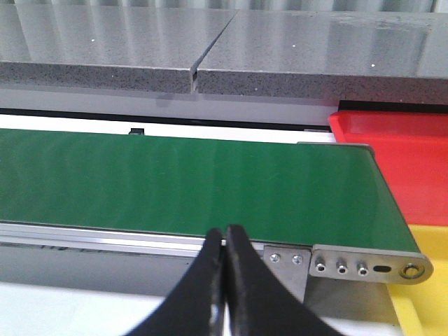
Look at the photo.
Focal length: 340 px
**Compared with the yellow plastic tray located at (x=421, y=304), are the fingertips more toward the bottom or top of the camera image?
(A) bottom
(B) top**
B

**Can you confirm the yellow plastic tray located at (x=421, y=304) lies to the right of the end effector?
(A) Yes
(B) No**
A

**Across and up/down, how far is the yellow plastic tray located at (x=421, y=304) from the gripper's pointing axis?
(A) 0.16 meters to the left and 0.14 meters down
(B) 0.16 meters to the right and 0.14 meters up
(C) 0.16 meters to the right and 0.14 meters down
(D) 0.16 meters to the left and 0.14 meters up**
C

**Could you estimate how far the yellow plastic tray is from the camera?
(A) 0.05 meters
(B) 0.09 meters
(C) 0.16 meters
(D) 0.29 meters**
D

